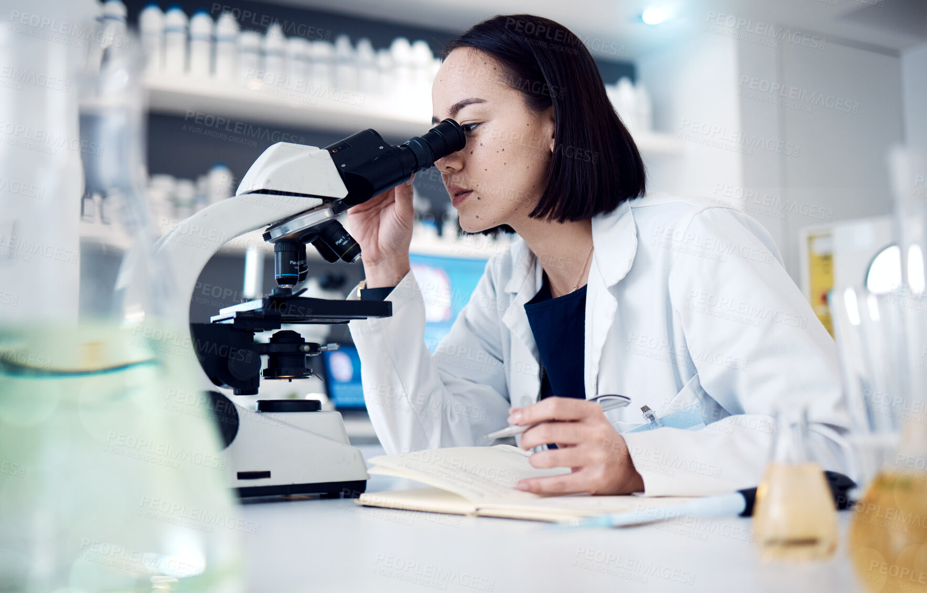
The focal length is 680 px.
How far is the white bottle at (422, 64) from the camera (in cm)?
294.1
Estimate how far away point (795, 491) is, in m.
0.391
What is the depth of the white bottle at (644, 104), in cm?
340.4
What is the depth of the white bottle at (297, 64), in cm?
268.2
